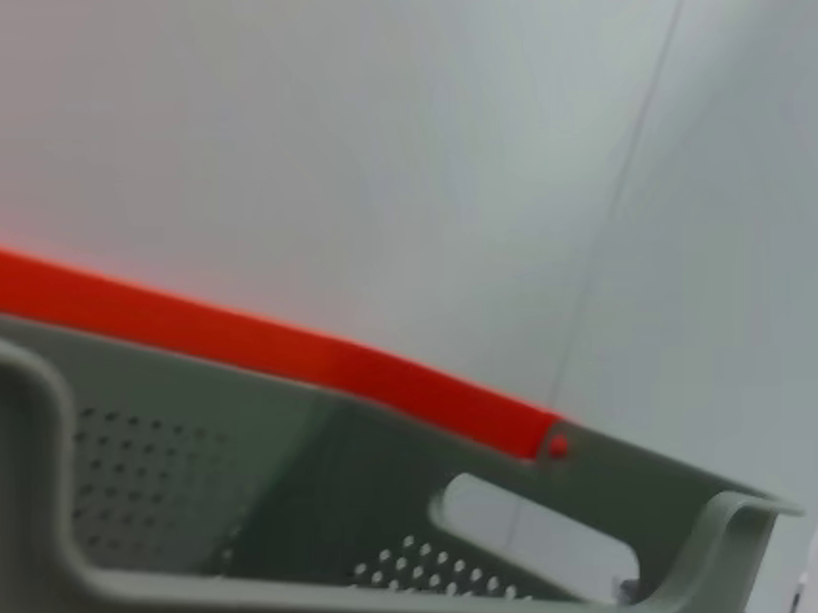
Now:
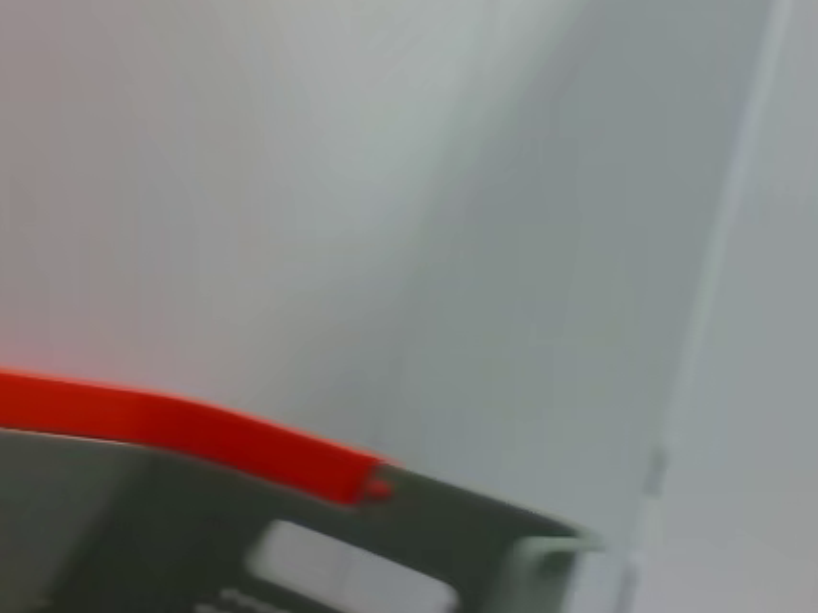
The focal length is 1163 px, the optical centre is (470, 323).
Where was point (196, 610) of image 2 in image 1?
[379, 555]
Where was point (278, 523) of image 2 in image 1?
[460, 477]
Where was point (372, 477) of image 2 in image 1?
[558, 435]
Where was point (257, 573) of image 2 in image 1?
[439, 525]
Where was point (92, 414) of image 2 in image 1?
[290, 356]
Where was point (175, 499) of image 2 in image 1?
[362, 445]
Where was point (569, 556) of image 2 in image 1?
[765, 516]
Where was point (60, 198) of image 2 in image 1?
[273, 144]
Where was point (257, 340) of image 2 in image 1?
[446, 300]
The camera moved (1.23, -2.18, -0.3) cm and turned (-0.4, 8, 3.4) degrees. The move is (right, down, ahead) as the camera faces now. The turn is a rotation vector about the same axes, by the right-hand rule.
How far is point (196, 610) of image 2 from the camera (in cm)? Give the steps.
Same point in image 1: (379, 555)
Lens distortion: small
Corrected for the turn = (379, 555) rotated by (0.4, -8, -3.4) degrees = (227, 561)
Disparity in y = 561 - 610 = -49 px
Pixels from centre = 561 - 323 = 238 px
Depth = (focal length * move down - pixels from centre * move ahead) / disparity = (1163 * (-2.18) - 238 * (-0.3)) / (-49) = (-2535.34 - (-71.4)) / (-49) = -2463.94 / (-49) = 50.3 cm
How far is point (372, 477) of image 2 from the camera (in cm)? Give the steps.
Same point in image 1: (558, 435)
Lens distortion: small
Corrected for the turn = (558, 435) rotated by (0.4, -8, -3.4) degrees = (402, 426)
Disparity in y = 426 - 477 = -51 px
Pixels from centre = 426 - 323 = 103 px
Depth = (focal length * move down - pixels from centre * move ahead) / disparity = (1163 * (-2.18) - 103 * (-0.3)) / (-51) = (-2535.34 - (-30.9)) / (-51) = -2504.44 / (-51) = 49.1 cm
